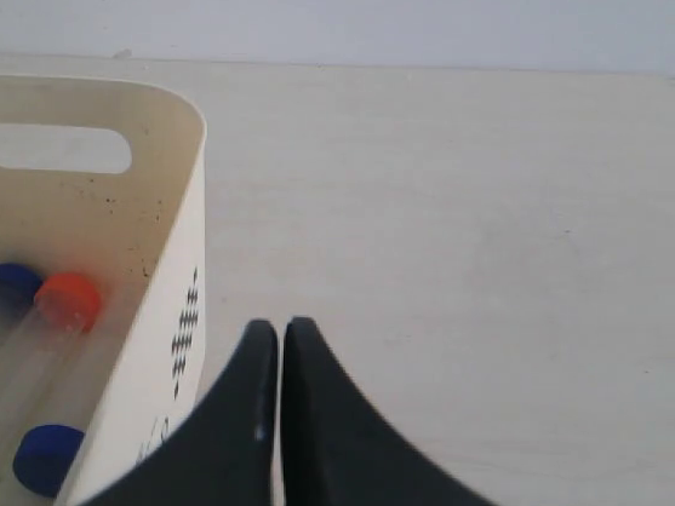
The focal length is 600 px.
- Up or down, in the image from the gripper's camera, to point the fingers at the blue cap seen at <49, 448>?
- down
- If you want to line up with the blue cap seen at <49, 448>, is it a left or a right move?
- left
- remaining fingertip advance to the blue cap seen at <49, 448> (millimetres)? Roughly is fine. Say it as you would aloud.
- one hundred six millimetres
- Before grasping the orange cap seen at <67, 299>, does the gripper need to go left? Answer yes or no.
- yes
